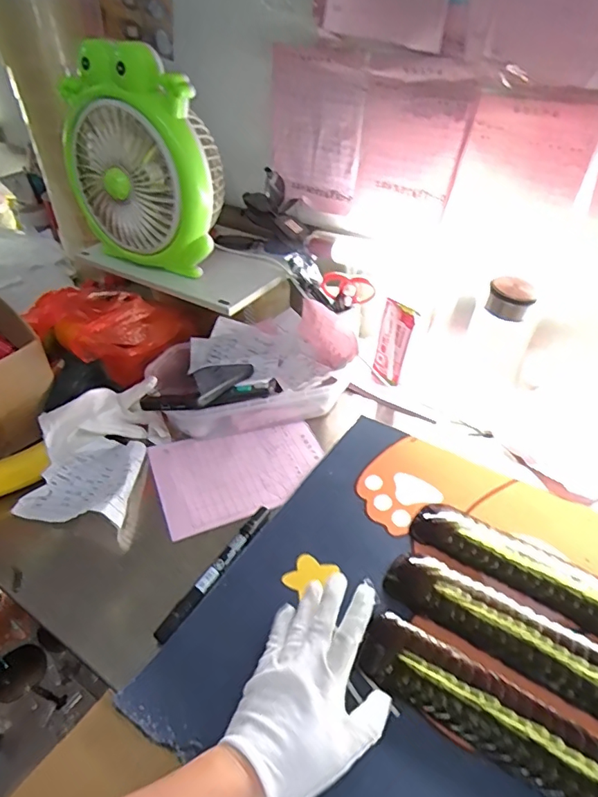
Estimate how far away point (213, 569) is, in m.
0.50
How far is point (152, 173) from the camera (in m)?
0.61
